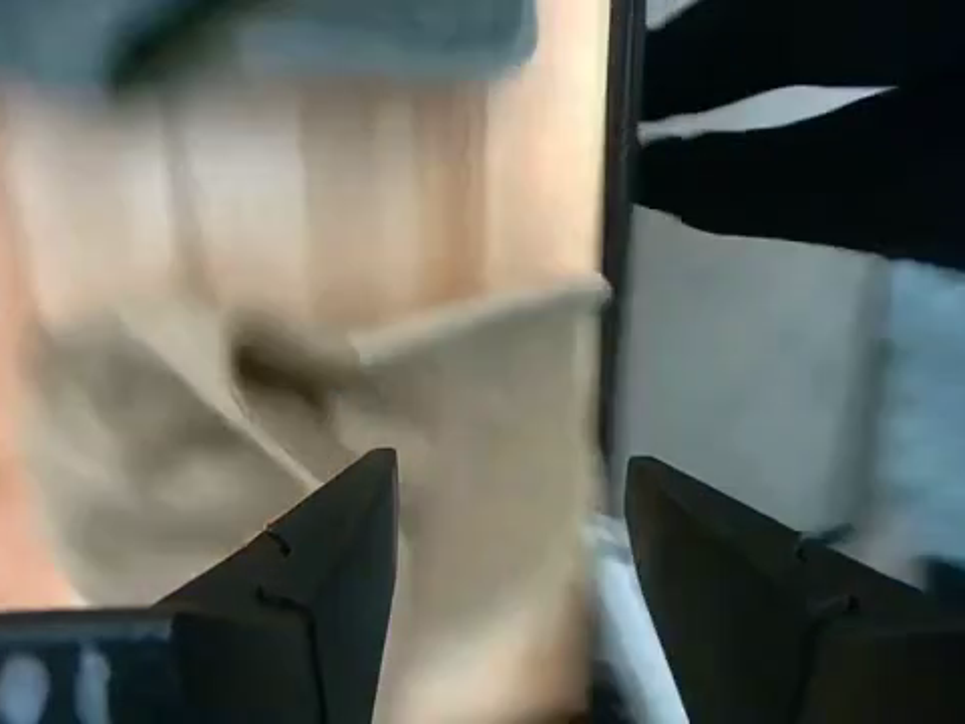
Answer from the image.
If you stood in front of the camera, facing it, which way, right or left, would you turn your head to look straight at the tan hat at [157, 441]?

Right

Counting everything to the gripper's left as seen by the camera, is the tan hat at [157, 441] one of the things counted?

Yes

